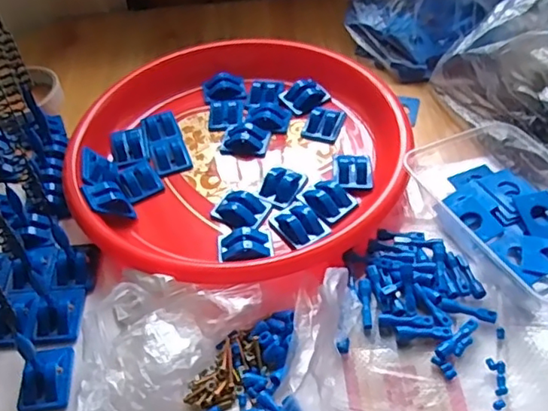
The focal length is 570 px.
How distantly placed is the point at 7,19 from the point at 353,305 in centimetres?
59.8

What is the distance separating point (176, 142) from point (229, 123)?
5.8 cm

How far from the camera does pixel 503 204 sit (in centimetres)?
46.4

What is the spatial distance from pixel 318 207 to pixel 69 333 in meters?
0.219

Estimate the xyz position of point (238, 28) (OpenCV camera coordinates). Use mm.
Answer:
(-43, -216, 696)

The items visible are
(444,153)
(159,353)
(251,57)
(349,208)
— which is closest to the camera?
(159,353)

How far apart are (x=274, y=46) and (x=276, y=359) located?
1.112 feet

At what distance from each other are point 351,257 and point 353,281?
20 mm

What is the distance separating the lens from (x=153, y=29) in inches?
28.06

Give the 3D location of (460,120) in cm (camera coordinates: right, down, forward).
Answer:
(17.9, -8.1, 55.8)

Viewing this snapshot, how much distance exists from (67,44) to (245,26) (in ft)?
0.740

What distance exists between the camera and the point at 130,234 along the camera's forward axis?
474mm

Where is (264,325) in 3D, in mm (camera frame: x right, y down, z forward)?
(-7, 85, 404)

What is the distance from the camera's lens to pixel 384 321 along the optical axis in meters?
0.407

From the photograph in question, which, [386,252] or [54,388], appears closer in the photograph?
[54,388]

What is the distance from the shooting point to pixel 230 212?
474 mm

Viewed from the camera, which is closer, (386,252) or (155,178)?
(386,252)

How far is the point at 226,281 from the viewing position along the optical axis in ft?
1.346

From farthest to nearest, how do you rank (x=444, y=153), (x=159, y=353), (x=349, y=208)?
(x=444, y=153) > (x=349, y=208) > (x=159, y=353)

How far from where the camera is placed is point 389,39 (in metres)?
0.608

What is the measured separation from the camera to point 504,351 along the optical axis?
39.0cm

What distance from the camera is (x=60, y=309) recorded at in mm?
419
